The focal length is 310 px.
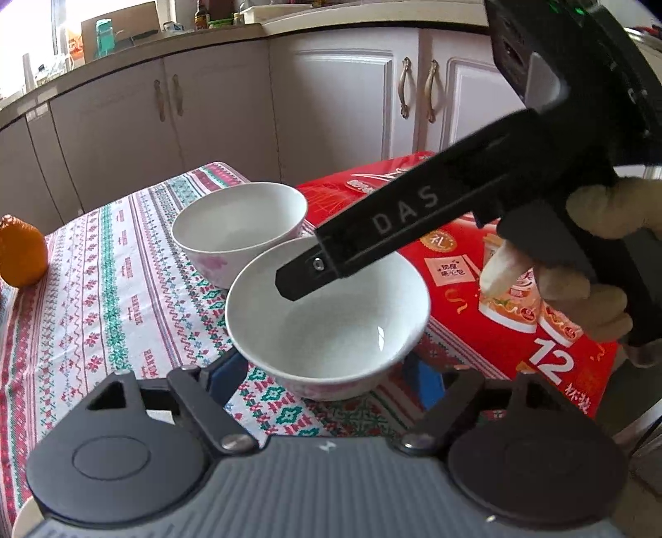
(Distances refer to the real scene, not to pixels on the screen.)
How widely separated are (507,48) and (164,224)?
0.359 meters

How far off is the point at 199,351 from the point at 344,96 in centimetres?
75.6

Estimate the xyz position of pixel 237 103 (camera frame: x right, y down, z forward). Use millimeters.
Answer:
(-311, -599, 900)

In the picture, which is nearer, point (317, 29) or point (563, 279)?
point (563, 279)

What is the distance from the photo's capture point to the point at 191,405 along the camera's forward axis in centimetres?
7.2

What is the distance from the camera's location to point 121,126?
2.265 feet

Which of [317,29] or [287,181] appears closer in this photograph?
[317,29]

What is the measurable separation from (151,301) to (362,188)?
0.926 feet

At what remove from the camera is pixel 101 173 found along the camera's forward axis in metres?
0.723

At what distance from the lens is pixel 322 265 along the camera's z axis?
0.390 feet

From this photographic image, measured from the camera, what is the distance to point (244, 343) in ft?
0.458

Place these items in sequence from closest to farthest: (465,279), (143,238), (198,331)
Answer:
1. (198,331)
2. (465,279)
3. (143,238)

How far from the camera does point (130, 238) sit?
1.011 ft

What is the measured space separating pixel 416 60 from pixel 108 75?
32.43 inches

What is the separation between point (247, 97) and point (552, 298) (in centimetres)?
108.9

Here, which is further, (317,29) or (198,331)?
(317,29)

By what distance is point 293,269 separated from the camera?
0.427 feet

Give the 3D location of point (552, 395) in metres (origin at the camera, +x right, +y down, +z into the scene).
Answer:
(0.066, 0.034, 0.069)

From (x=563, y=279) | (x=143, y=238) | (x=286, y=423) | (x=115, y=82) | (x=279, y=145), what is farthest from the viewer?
(x=279, y=145)

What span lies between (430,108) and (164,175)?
2.705 ft

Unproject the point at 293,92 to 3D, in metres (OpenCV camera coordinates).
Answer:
(-0.111, -0.605, 0.866)

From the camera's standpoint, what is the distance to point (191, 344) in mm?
200

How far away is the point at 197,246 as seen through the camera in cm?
23.8
